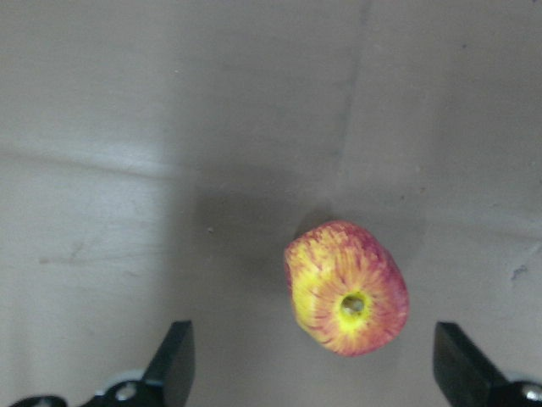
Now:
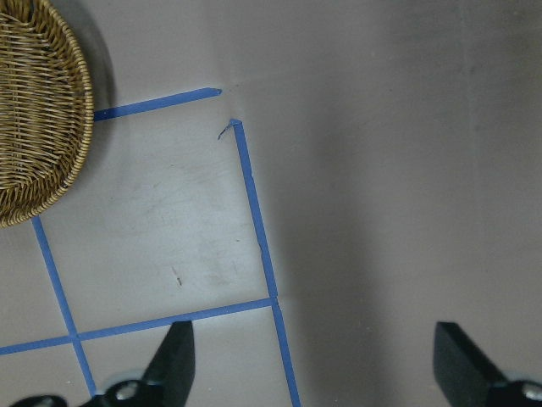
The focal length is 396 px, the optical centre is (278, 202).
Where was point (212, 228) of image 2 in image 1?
out of view
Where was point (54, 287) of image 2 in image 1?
out of view
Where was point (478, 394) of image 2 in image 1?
on the gripper
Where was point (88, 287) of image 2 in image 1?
out of view
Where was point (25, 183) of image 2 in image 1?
out of view
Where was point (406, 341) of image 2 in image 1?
out of view
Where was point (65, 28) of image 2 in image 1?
out of view
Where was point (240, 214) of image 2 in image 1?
out of view
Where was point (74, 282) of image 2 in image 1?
out of view
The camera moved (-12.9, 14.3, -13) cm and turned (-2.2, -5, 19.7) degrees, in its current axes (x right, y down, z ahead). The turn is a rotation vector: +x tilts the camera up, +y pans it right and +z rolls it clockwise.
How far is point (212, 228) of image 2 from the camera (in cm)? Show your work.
Same point in image 1: out of view, so can't triangulate
Estimated depth ≈ 42.8 cm
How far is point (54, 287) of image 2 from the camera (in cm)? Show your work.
Same point in image 1: out of view, so can't triangulate
Estimated depth ≈ 44.4 cm
